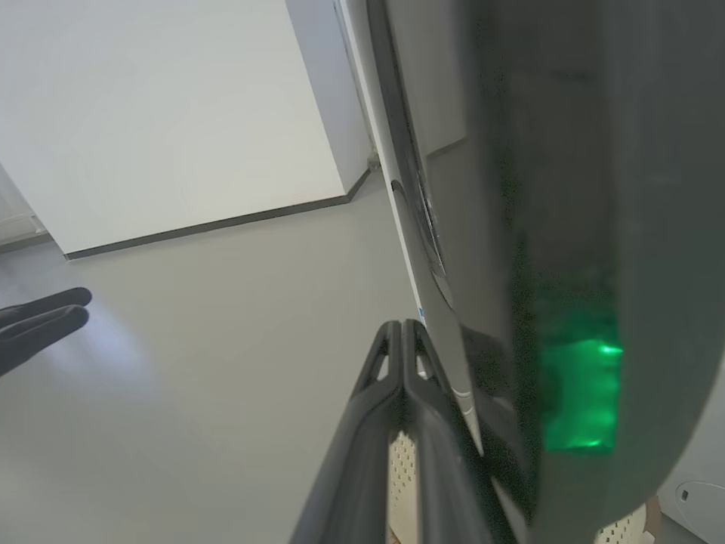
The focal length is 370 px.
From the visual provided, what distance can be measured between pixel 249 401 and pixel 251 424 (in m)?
0.06

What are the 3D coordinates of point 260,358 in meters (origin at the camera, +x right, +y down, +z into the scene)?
(-0.224, 0.189, 0.833)

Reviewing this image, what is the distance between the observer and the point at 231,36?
49.71 inches

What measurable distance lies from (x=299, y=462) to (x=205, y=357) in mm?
427

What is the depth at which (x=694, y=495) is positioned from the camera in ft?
0.99

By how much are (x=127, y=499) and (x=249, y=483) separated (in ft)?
0.72

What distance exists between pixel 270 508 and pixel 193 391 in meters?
0.37

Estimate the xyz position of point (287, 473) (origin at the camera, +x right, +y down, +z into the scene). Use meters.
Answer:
(-0.114, 0.305, 0.570)

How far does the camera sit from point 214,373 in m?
0.83

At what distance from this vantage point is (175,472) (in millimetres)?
633

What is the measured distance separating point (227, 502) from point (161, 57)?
143.9 centimetres

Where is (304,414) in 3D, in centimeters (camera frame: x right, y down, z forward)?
(-10.1, 25.0, 66.0)

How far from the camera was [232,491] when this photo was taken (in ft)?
1.88

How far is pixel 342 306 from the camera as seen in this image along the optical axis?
0.91 meters

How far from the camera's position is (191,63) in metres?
1.33

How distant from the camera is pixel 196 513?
556mm

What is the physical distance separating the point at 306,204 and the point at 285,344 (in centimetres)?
82.6

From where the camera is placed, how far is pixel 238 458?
0.62 metres
